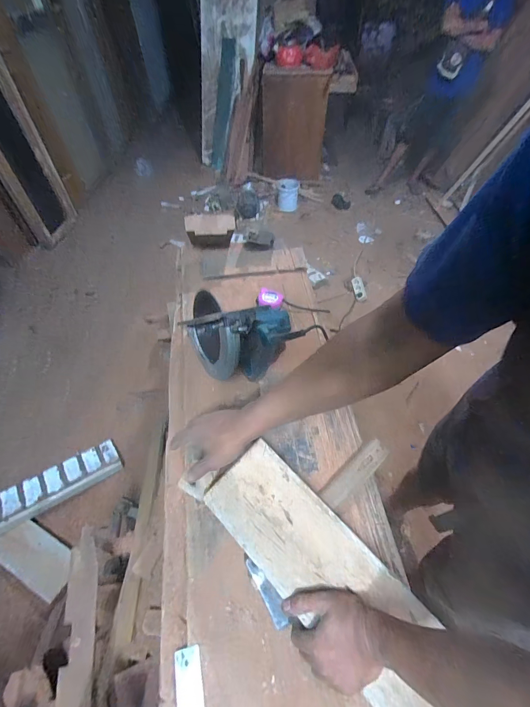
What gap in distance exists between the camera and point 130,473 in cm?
146.6

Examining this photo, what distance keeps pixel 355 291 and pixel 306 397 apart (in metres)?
1.829

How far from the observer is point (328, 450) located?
2.236ft

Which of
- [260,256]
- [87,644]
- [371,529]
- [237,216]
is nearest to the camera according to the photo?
[371,529]

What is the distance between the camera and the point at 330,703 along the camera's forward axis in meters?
0.466

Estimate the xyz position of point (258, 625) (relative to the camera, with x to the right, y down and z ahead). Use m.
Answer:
(-0.011, 0.429, 0.510)

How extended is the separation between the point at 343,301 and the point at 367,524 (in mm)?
1608

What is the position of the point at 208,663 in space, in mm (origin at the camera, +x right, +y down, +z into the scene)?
(-85, 468, 490)

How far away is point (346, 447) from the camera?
686mm

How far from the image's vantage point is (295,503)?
0.543 meters

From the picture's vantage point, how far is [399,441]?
1402 mm

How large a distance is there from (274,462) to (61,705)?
57.9cm

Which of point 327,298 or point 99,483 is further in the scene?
point 327,298

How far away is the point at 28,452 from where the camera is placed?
4.777 ft

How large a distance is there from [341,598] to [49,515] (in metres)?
1.342

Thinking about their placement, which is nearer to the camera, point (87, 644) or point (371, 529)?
point (371, 529)

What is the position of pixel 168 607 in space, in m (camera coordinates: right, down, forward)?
(-0.160, 0.419, 0.534)

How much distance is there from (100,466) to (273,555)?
46.28 inches

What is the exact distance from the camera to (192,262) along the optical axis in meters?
1.044

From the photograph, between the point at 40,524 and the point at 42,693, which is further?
the point at 40,524

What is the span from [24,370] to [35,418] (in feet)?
0.891

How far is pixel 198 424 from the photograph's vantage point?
525mm

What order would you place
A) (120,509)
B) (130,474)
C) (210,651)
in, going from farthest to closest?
(130,474)
(120,509)
(210,651)
